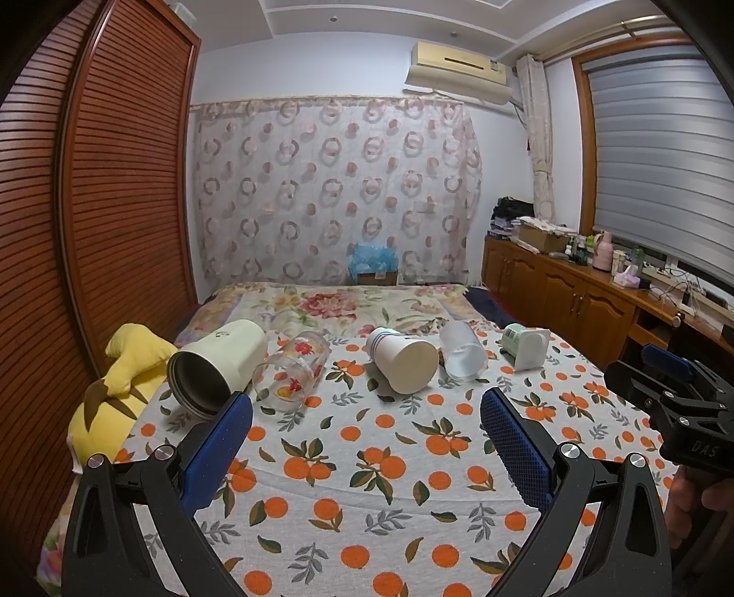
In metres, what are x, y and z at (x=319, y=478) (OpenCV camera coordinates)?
(-0.043, 0.149, 0.221)

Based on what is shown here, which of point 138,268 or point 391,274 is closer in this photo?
point 138,268

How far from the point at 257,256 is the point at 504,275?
76.83 inches

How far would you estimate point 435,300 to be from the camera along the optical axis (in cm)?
142.3

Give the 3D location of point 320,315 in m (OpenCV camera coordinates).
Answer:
(-0.202, 0.014, 1.216)

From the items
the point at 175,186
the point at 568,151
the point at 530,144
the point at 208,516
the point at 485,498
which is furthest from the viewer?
the point at 530,144

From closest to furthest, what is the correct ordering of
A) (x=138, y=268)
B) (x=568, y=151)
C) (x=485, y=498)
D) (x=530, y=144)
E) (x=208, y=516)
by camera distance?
1. (x=208, y=516)
2. (x=485, y=498)
3. (x=138, y=268)
4. (x=568, y=151)
5. (x=530, y=144)

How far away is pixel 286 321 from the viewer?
113.7cm

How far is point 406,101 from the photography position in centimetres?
174.7

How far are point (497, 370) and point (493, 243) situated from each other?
6.766 feet

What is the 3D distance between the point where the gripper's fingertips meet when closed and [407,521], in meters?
0.146

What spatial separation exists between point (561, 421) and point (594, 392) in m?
0.109

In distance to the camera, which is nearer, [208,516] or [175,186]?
[208,516]

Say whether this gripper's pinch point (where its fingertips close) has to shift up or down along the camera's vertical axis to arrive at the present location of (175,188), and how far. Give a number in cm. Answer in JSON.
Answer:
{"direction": "up", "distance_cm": 59.2}

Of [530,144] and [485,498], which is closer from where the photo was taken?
[485,498]

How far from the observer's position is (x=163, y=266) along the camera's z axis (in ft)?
3.055

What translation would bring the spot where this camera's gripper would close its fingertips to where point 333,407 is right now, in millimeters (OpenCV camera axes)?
(-38, 74, 182)

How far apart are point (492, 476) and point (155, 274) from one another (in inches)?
46.90

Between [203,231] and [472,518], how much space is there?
2404mm

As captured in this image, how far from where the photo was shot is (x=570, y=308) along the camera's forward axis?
1.301 meters

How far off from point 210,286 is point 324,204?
116.9 centimetres

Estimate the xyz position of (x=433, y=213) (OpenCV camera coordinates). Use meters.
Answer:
(0.528, -0.784, 2.108)

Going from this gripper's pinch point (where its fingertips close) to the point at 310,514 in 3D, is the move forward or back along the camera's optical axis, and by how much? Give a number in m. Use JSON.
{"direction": "forward", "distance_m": 0.054}

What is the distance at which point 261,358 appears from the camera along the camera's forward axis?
34.4 cm

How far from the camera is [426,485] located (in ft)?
0.703

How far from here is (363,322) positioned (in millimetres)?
1170

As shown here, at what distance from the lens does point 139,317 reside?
761 millimetres
